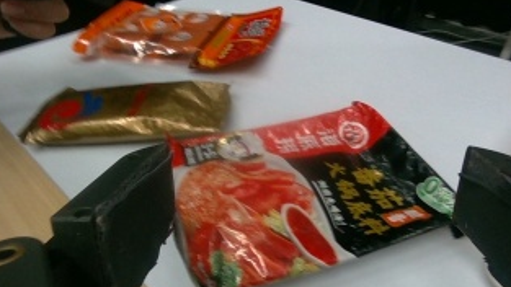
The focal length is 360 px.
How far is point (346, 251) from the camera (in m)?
0.23
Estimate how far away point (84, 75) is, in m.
0.44
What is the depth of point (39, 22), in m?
0.30
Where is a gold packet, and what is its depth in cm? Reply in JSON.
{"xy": [147, 111], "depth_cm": 33.6}
